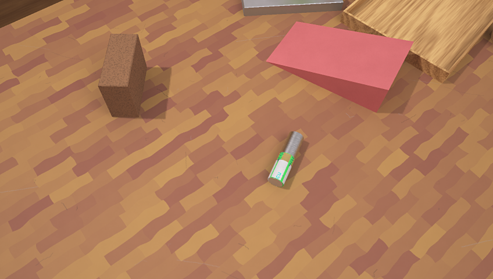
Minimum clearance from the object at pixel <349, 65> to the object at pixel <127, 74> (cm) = 12.0
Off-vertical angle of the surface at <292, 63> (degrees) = 74
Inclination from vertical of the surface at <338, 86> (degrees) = 0
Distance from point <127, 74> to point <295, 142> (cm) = 15.4
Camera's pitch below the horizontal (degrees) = 59
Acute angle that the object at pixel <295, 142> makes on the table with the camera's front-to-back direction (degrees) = 21
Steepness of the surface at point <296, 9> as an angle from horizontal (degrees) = 90
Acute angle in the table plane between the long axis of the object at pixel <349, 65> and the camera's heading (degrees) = 62
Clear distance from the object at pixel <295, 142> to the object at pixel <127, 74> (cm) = 13.3
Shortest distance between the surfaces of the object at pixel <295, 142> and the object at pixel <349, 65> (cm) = 6.7
